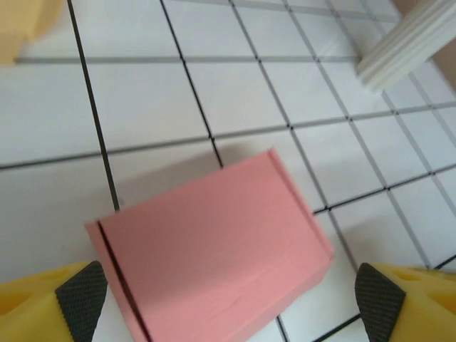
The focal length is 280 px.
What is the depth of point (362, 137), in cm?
36.2
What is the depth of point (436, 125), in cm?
43.9
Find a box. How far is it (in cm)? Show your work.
Position in the image: (214, 242)
Edges: (117, 302), (316, 221)
Apparent size = √((316 - 117)² + (302 - 221)²) = 215 px
Actual size ≈ 15.4 cm
Depth = focal length · actual size / apparent size = 280 · 15.4 / 215 = 20.1 cm
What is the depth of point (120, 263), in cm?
16.9
